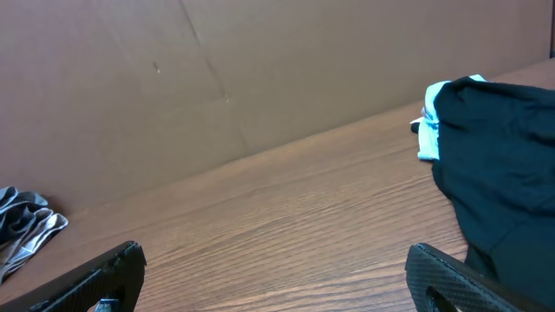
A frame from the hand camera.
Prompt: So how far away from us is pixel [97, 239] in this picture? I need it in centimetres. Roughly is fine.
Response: Somewhere near 55 cm.

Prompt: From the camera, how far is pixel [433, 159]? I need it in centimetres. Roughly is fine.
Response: Approximately 39 cm.

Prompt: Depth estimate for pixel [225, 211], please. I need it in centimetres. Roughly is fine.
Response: Pixel [225, 211] sits about 48 cm away.

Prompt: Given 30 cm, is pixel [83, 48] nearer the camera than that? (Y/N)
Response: N

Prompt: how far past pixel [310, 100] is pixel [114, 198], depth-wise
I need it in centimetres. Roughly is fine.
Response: Roughly 9 cm.

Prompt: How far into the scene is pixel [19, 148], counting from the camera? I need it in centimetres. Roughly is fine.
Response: That's 62 cm.

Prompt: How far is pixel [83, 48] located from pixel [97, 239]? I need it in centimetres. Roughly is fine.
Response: Around 37 cm.

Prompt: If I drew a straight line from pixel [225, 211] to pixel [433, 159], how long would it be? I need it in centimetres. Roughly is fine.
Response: That's roughly 33 cm.

